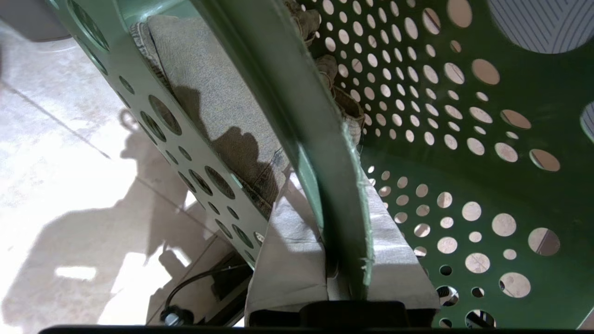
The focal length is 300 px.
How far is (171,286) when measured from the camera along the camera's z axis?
563 mm

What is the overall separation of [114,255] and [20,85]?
319 millimetres

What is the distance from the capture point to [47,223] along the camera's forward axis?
49.8 cm

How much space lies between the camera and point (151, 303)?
1.801ft

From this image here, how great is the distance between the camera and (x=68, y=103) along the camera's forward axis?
51.4 centimetres

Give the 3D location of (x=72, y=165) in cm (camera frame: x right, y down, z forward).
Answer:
(-38.7, -0.9, 51.6)

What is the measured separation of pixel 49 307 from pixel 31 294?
3.4cm

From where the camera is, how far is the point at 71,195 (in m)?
0.514

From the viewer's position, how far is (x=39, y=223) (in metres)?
0.494

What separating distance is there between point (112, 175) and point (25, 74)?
20.4cm

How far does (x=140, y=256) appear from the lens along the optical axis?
54.9 centimetres

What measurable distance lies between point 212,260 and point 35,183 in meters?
0.324

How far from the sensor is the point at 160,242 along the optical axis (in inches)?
22.18

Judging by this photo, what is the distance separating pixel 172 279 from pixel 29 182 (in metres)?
0.286

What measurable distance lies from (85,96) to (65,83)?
3.4 cm

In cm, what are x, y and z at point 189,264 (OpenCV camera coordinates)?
(-20.6, 18.0, 57.9)

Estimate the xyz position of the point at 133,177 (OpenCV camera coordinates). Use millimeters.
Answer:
(-299, 12, 552)

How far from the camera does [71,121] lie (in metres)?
0.515
